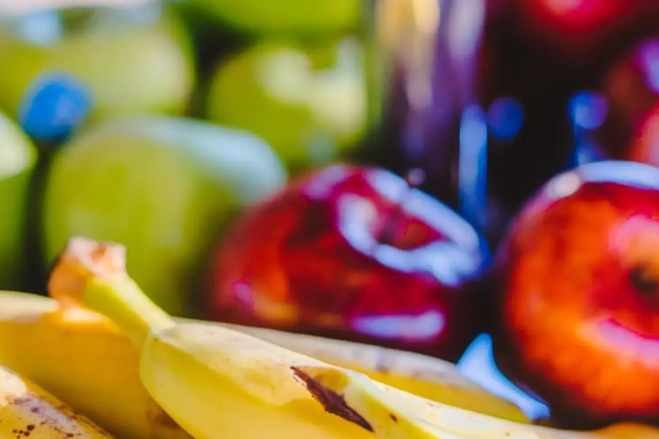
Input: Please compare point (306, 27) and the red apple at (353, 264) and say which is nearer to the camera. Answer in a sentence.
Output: Between point (306, 27) and the red apple at (353, 264), the one that comes first in depth is the red apple at (353, 264).
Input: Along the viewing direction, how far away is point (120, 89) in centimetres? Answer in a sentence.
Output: Relative to the camera, point (120, 89) sits at a depth of 53.9 cm.
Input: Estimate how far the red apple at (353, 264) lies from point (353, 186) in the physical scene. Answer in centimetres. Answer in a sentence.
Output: The segment joining point (353, 186) and the red apple at (353, 264) has a length of 3.5 cm.
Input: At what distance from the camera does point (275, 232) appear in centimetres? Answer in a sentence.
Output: The camera sees point (275, 232) at a depth of 42.6 cm.
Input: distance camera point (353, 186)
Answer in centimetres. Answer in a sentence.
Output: The range from the camera to point (353, 186) is 44.1 cm.
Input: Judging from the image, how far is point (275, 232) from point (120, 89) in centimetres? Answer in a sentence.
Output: The 3D distance between point (275, 232) and point (120, 89) comes to 14.1 cm.
